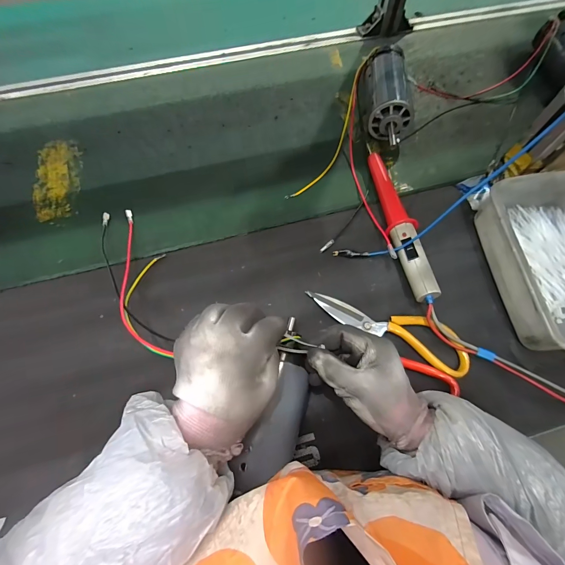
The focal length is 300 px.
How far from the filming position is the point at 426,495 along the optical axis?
0.676 ft

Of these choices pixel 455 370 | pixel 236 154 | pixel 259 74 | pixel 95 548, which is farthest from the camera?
pixel 259 74

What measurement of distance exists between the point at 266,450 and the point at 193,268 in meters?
0.249

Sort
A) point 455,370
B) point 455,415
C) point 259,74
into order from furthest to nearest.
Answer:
point 259,74 → point 455,370 → point 455,415

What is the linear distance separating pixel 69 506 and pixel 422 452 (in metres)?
0.250

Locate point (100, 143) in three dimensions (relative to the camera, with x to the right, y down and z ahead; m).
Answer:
(-0.310, -0.236, 0.506)

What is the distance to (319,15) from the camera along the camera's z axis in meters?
0.632

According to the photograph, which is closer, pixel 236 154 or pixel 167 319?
pixel 167 319

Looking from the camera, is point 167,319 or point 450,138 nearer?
point 167,319

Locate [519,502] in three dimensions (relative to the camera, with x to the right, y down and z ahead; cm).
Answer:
(17.5, 16.3, 22.0)

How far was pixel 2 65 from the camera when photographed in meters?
0.575

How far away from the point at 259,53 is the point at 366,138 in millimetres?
294

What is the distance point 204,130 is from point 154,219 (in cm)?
20.0

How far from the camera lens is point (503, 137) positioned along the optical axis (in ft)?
1.637

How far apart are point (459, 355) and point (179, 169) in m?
0.497

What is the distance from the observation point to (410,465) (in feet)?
0.791

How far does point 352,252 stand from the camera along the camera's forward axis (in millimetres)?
414

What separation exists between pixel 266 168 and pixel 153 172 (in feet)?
0.623

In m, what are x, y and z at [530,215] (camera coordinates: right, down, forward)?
(0.354, -0.095, 0.424)

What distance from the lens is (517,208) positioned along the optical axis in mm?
428

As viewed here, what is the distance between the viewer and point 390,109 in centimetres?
46.0

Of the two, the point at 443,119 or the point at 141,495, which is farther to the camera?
the point at 443,119

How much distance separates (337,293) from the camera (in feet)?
1.295
